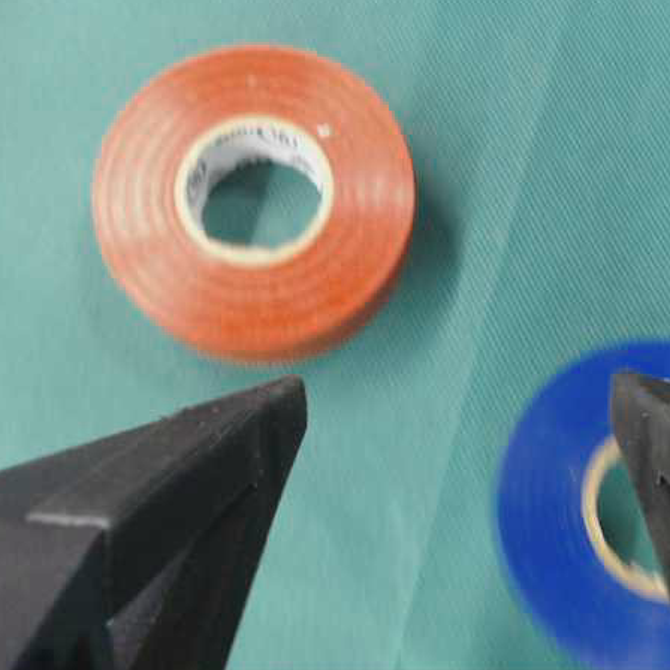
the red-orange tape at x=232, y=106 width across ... 7.2 cm
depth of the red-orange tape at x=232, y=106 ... 22.5 cm
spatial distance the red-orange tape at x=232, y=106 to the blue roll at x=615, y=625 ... 14.4 cm
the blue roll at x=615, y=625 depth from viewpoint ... 20.4 cm
